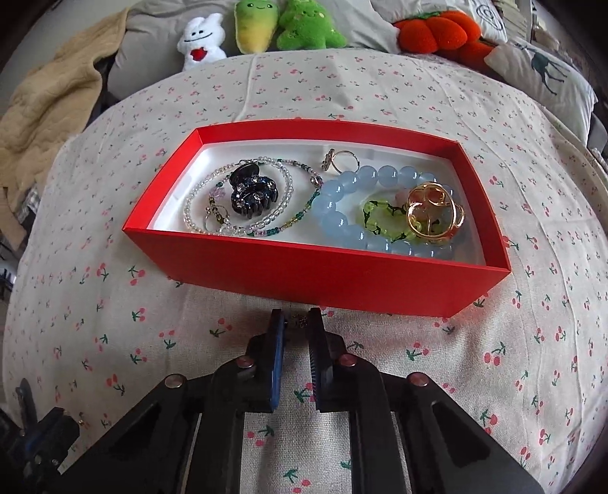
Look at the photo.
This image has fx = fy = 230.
1. How far back from the lens is the point at x=471, y=178?
That's 3.8 in.
2. From where the camera is, is the point at x=197, y=388 the more distant one compared to the point at x=483, y=342? Return a boolean.
false
3. Estimate the camera's range to the point at x=477, y=252.
Looks like 3.4 in.
4. Distance of the point at x=438, y=200 from the lens?
Somewhere near 3.6 in.
5. Is distance camera to the point at x=188, y=144 smaller than 2.3 in? Return a boolean.
false
